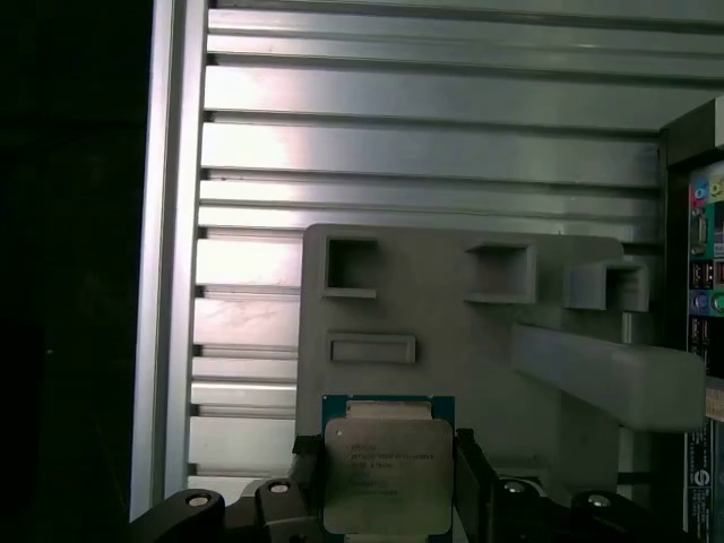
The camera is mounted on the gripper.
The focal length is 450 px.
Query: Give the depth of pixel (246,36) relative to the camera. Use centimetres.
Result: 30.8 centimetres.
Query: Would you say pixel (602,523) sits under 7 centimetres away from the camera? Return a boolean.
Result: False
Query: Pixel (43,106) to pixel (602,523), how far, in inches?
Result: 55.2 inches.
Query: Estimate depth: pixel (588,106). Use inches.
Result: 12.3 inches.
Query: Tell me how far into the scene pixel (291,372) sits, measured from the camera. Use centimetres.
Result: 30.3 centimetres.
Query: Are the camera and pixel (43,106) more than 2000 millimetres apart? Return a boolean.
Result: False
